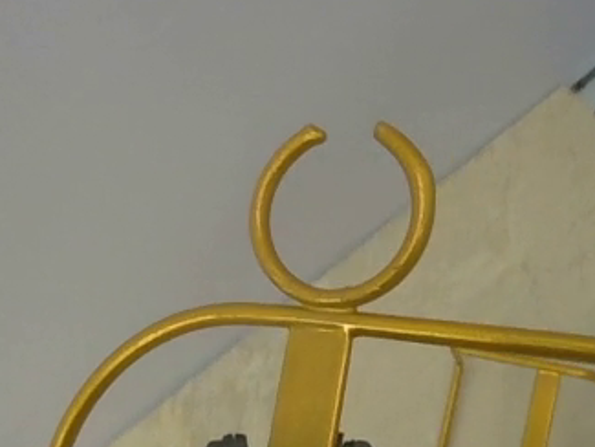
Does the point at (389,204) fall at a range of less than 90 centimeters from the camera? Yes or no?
yes
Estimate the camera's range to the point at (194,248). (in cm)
44.0 centimeters
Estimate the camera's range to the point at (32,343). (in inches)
16.8 inches
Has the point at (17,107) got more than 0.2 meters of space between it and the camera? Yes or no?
yes
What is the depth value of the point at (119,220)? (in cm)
39.5 centimeters
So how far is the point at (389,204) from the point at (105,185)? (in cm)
19.7 centimeters
